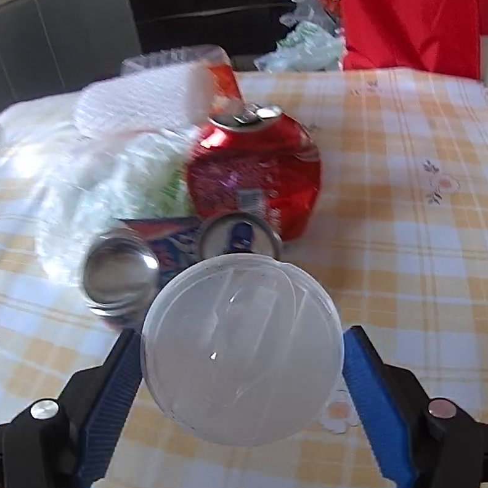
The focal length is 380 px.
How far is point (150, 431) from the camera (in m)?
0.20
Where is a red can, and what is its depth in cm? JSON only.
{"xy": [254, 161], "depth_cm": 26.0}
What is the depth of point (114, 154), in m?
0.31
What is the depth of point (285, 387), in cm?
11.6
